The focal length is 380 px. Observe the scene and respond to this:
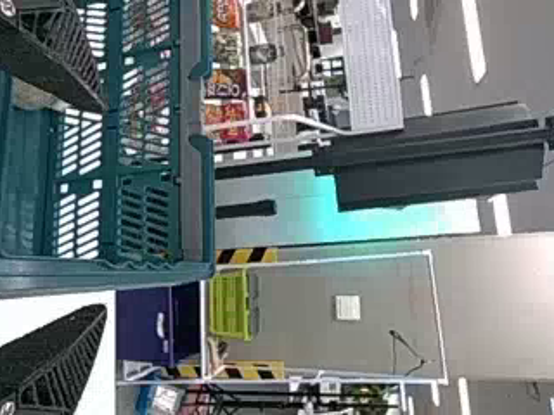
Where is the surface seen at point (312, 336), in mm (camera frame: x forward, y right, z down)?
(2035, 187, 693)

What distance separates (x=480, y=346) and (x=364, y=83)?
1390 millimetres

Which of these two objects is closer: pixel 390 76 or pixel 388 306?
pixel 390 76

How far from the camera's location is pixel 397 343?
1944 mm

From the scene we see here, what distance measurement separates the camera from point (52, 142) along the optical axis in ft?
1.673

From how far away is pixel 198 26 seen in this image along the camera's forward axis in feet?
1.623

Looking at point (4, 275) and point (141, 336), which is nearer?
point (4, 275)

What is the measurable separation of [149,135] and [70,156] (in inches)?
4.85

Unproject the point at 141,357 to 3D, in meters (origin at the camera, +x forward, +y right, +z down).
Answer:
(1.626, -0.602, 0.662)

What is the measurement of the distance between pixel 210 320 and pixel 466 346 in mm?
1269

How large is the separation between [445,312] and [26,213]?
194.3 centimetres

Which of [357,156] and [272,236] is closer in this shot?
[357,156]

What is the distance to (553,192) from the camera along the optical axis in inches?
107.78

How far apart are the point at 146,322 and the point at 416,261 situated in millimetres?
1373

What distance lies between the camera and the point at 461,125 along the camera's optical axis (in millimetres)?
1400

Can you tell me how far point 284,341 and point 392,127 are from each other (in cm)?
126.9

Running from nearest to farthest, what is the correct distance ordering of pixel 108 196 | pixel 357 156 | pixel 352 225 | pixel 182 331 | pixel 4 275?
pixel 4 275, pixel 108 196, pixel 357 156, pixel 182 331, pixel 352 225

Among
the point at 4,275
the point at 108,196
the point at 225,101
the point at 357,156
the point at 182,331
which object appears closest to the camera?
the point at 4,275

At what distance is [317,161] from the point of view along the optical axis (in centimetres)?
139.6

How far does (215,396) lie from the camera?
264.0 cm

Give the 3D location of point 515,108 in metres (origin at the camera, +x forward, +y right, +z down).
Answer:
(1.414, 0.869, -0.365)

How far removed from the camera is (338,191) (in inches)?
57.23

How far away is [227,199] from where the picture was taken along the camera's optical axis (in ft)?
7.563
